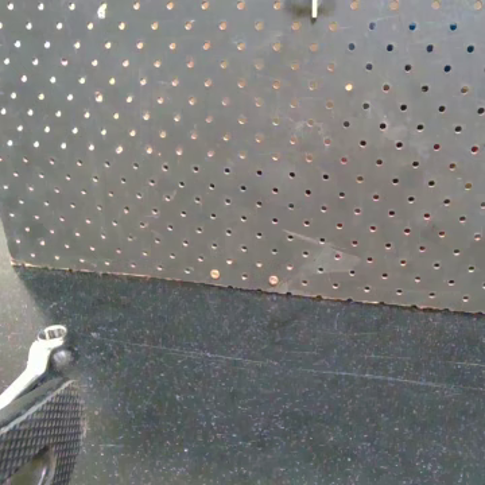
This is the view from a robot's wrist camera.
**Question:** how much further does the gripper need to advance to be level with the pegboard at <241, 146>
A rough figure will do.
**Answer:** 26 centimetres in the pointing direction.

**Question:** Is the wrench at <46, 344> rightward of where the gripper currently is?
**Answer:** no

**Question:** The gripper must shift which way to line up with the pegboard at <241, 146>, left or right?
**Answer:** That's left.

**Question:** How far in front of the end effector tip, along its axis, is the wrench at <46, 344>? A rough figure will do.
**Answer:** Close to 17 centimetres.

